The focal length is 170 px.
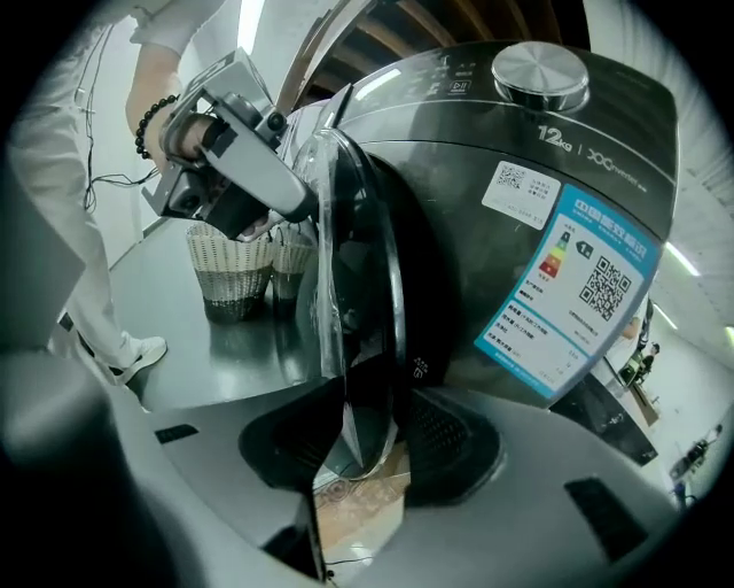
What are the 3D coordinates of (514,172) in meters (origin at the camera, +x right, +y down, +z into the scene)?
(0.090, -0.074, 0.076)

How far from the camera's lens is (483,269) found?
9.8 centimetres

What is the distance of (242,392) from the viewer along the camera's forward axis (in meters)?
0.506

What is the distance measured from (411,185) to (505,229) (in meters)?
0.086

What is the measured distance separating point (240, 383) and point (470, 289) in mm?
785

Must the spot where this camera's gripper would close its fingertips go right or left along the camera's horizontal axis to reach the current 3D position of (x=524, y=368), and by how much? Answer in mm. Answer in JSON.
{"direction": "right", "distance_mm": 100}

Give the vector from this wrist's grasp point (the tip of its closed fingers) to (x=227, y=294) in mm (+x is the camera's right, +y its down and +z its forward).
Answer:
(-625, -40, 539)

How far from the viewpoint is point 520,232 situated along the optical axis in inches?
3.14

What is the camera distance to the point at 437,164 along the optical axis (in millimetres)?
116

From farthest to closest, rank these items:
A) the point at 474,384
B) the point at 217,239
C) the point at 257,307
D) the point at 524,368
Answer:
the point at 257,307, the point at 217,239, the point at 474,384, the point at 524,368

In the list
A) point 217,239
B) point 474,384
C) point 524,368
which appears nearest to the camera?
point 524,368

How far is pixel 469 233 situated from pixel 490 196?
0.028 metres

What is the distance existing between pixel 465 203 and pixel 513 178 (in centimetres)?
3.6

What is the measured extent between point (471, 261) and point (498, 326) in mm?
45

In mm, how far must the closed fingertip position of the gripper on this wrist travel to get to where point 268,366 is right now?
709

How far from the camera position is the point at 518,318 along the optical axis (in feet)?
0.271

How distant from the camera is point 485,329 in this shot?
0.098 meters

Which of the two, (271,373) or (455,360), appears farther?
(271,373)

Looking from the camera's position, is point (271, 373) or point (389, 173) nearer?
point (389, 173)

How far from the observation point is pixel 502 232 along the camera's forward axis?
87 mm

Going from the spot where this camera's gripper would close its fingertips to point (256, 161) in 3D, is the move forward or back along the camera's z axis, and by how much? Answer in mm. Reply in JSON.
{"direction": "back", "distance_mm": 37}

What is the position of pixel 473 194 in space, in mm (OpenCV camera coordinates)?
(70, -66, 98)

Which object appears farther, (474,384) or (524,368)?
(474,384)

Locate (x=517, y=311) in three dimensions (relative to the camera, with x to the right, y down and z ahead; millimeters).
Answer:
(86, 12, 83)

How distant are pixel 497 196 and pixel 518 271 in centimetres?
4.8

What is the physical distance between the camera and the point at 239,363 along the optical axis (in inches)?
23.04

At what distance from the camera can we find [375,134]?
161mm
